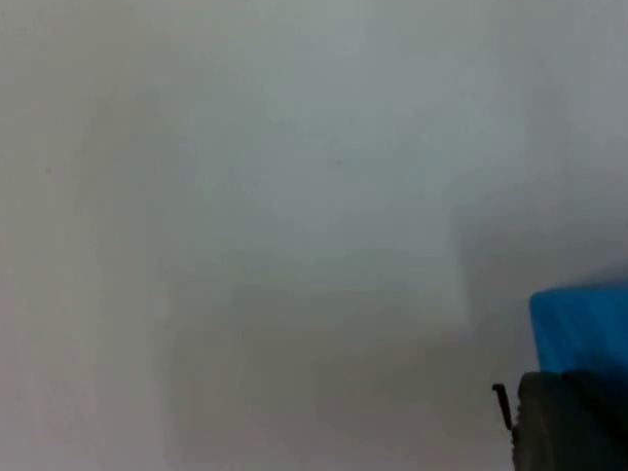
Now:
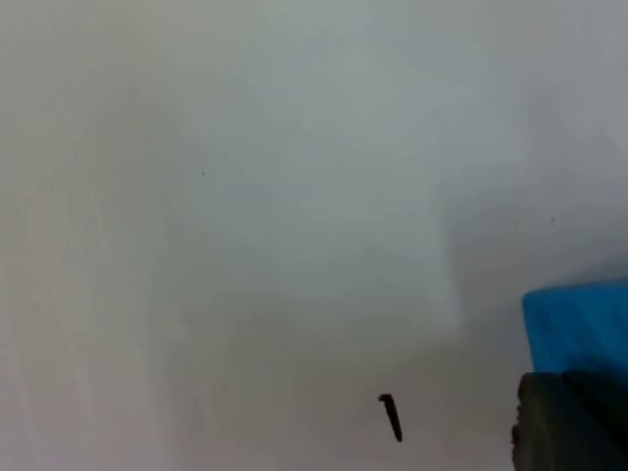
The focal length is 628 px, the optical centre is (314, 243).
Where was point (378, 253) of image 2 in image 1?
[485, 250]
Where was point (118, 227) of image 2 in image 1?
[247, 211]
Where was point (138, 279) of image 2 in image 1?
[263, 262]
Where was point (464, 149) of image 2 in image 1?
[568, 154]
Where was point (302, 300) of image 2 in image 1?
[413, 291]
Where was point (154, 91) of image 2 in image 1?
[283, 82]
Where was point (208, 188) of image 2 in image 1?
[329, 179]
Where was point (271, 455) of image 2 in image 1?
[381, 436]
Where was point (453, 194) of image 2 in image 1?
[557, 197]
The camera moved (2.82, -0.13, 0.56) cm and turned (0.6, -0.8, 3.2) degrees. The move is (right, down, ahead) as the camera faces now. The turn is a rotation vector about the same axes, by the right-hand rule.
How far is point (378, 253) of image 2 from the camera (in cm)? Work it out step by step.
Match in image 1: (485, 250)
Lens distortion: small
Without the rotation = (485, 250) rotated by (-0.6, 0.8, -3.2) degrees = (495, 247)
Shift in x = 495 - 378 = 117 px
Pixels from centre = 495 - 314 = 181 px
Depth = (focal length * move right - pixels from centre * move ahead) / shift = (628 * 2.82 - 181 * 0.56) / 117 = (1770.96 - 101.36) / 117 = 1669.6 / 117 = 14.3 cm
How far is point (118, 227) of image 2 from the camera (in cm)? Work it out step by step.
Match in image 1: (247, 211)
Lens distortion: small
Without the rotation = (247, 211) rotated by (-0.6, 0.8, -3.2) degrees = (254, 221)
Shift in x = 254 - 118 = 136 px
Pixels from centre = 254 - 314 = -60 px
Depth = (focal length * move right - pixels from centre * move ahead) / shift = (628 * 2.82 - (-60) * 0.56) / 136 = (1770.96 - (-33.6)) / 136 = 1804.56 / 136 = 13.3 cm
